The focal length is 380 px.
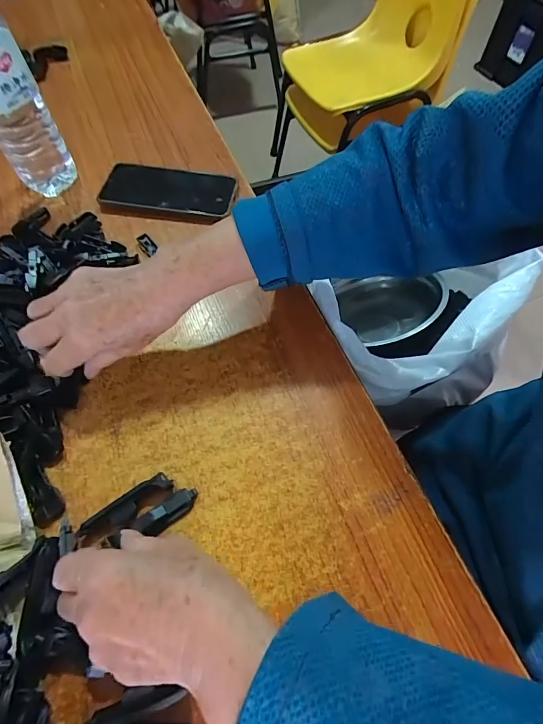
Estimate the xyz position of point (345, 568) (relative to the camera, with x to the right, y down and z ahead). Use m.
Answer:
(0.056, 0.156, 0.285)

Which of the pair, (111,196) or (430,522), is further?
(111,196)

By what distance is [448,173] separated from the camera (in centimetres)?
25.9

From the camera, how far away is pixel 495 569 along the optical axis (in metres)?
0.337

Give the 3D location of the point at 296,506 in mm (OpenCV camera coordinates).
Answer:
(20, 117, 307)

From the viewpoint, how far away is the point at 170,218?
45.9 centimetres

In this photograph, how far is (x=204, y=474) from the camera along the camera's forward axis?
0.318 metres

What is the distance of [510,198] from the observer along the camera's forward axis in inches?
9.21

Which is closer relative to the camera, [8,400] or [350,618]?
[350,618]

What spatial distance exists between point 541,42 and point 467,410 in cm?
165.4

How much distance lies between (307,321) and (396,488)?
179 mm

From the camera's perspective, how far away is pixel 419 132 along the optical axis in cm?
26.7

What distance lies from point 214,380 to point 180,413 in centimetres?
4.5

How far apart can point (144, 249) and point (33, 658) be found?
1.226ft

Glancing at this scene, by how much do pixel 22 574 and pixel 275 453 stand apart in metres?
0.202

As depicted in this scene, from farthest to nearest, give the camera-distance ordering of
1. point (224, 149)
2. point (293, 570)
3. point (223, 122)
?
1. point (223, 122)
2. point (224, 149)
3. point (293, 570)

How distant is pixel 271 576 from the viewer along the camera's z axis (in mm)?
283

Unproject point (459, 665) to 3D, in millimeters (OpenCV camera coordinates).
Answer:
(99, 160, 199)

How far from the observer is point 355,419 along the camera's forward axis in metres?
0.340

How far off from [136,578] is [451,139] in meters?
0.327

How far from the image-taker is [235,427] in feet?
1.113

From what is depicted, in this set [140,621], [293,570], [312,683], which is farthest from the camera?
[293,570]

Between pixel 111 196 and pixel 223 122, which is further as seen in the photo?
pixel 223 122
